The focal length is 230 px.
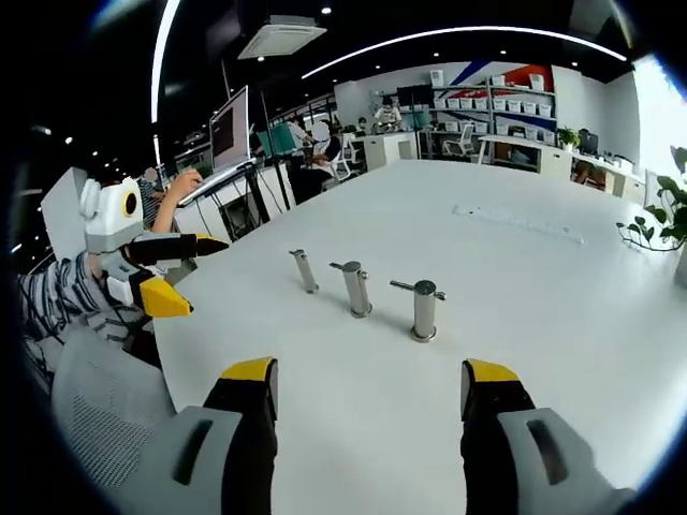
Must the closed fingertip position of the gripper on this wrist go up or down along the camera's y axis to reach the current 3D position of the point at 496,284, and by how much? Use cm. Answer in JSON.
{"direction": "up", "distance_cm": 3.3}

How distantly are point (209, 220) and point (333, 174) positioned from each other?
145.2 cm

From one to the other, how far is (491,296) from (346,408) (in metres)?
0.203

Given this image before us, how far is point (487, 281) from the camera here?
26.0 cm

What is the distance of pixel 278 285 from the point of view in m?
0.333

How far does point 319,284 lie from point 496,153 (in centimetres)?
455.2

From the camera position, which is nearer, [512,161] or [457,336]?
[457,336]

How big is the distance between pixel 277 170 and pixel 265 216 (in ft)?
3.680

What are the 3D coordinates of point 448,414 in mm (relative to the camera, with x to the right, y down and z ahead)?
(73, 123, 143)

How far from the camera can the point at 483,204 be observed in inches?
18.28

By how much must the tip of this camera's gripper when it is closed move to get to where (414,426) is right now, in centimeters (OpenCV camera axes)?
(4.2, 6.8, 1.6)

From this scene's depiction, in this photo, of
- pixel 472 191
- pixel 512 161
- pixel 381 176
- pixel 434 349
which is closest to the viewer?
pixel 434 349

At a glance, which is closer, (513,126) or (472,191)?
(472,191)

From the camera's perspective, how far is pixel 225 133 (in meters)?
0.604

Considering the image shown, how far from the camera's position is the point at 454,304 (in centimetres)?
24.3

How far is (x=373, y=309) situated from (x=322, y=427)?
14.5 centimetres

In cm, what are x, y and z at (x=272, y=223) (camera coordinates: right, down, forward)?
(-22.8, -10.5, 57.5)

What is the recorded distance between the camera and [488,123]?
356.3 centimetres

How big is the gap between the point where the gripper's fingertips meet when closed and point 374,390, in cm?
7.3

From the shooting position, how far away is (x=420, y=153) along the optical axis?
378.3cm

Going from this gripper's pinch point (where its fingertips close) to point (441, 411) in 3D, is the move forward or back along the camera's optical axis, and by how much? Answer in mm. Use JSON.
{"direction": "forward", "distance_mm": 22}

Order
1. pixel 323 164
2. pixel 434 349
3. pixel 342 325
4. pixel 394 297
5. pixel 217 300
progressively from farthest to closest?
pixel 323 164, pixel 217 300, pixel 394 297, pixel 342 325, pixel 434 349

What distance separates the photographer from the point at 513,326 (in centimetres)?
19.5

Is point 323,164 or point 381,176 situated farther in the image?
point 323,164

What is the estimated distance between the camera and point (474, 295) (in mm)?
247

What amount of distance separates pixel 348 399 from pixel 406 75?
6048 millimetres

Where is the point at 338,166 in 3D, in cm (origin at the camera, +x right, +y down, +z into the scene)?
(-23.2, -121.0, 268.6)
